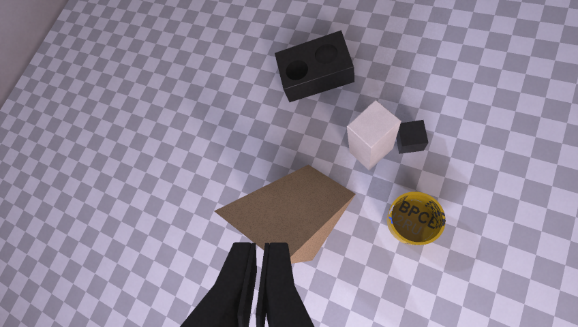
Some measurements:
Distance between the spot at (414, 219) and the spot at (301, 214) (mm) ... 119
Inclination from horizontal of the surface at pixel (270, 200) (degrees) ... 57
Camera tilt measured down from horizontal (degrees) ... 69
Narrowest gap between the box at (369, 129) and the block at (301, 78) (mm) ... 65
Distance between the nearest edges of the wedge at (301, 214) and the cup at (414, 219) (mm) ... 36
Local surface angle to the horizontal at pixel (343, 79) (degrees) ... 90
